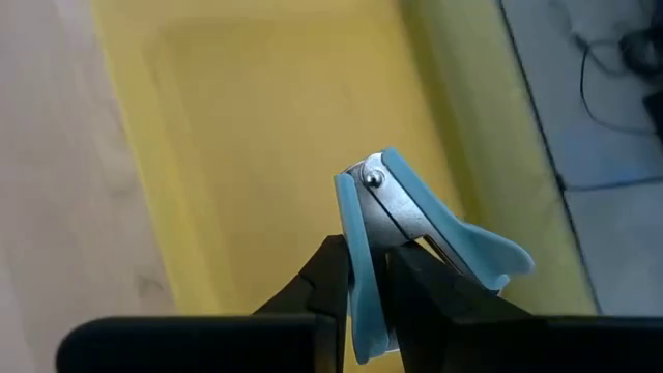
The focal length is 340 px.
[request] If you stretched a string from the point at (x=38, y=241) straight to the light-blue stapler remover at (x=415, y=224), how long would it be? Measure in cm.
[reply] about 18.5 centimeters
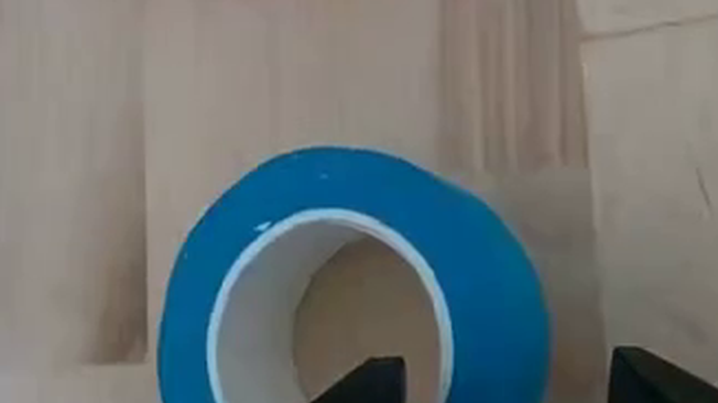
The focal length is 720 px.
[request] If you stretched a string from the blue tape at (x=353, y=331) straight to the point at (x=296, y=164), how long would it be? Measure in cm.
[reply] about 3.3 centimeters
